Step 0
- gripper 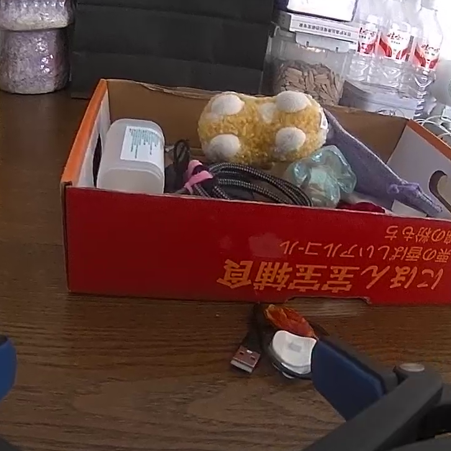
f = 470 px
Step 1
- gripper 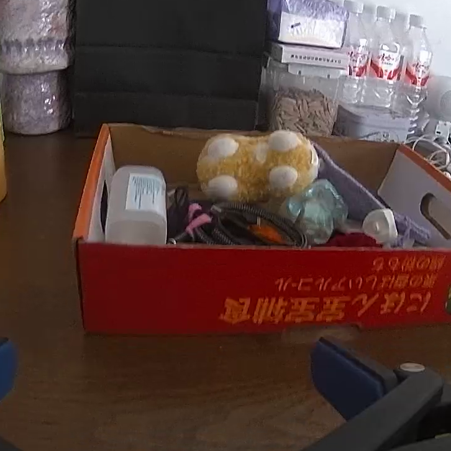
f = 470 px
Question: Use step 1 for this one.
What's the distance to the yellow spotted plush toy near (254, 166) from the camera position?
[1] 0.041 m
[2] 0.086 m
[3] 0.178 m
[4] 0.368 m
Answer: [4]

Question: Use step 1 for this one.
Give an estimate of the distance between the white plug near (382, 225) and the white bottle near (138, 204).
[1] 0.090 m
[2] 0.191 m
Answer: [2]

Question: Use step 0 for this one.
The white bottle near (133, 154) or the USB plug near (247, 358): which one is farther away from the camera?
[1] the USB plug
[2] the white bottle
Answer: [2]

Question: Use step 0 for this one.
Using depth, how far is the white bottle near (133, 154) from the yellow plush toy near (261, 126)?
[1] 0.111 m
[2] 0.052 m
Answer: [1]

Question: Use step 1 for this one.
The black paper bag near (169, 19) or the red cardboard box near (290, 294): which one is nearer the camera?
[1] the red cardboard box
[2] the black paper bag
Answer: [1]

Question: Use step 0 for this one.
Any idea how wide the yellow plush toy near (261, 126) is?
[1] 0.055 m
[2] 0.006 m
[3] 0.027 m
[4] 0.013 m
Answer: [1]

